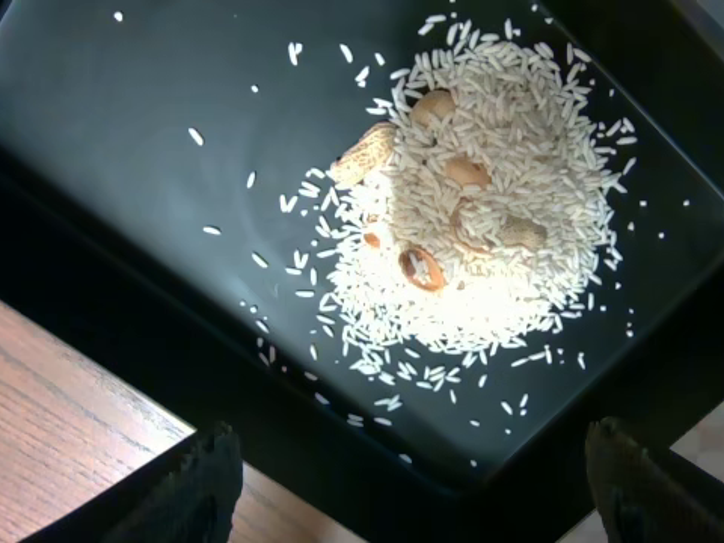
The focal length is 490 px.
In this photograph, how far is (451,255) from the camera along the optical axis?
17.0 centimetres

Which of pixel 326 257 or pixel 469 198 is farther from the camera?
pixel 326 257

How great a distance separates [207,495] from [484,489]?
0.507ft

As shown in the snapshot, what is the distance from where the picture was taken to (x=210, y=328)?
0.651ft

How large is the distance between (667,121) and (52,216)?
223 mm

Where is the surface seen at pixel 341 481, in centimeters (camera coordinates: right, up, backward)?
(-0.7, -7.9, -18.5)

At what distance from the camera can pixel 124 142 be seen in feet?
0.594

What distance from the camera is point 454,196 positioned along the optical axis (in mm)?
165

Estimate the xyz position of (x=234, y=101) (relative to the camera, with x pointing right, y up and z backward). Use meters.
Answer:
(-0.043, 0.058, -0.173)

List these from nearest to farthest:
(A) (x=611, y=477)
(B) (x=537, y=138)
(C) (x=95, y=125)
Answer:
(A) (x=611, y=477)
(B) (x=537, y=138)
(C) (x=95, y=125)

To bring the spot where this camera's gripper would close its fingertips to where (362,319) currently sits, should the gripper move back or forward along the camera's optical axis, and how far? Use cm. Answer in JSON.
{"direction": "forward", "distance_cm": 9.7}

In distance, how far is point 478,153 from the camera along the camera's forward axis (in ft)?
0.527

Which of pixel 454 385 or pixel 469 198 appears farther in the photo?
pixel 454 385

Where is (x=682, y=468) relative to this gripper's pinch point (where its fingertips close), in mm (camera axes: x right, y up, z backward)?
(36, 6, 30)

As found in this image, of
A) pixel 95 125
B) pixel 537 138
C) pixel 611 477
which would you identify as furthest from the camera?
pixel 95 125

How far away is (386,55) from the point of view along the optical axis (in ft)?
0.539

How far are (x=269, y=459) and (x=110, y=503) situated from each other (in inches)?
4.26

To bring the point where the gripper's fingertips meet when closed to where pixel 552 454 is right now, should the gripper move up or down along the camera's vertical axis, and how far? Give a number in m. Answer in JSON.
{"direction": "down", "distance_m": 0.041}

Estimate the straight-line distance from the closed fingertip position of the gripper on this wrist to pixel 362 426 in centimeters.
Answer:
11.7

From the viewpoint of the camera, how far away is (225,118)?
0.575 feet

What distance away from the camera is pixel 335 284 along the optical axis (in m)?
0.189

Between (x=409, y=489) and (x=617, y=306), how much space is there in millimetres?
115

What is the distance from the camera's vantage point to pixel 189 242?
0.622 ft

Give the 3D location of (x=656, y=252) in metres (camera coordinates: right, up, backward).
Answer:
(0.112, 0.007, -0.176)

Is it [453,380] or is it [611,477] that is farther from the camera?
[453,380]

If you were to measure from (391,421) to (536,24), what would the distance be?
0.160 meters

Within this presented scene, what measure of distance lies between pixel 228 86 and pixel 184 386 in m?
0.103
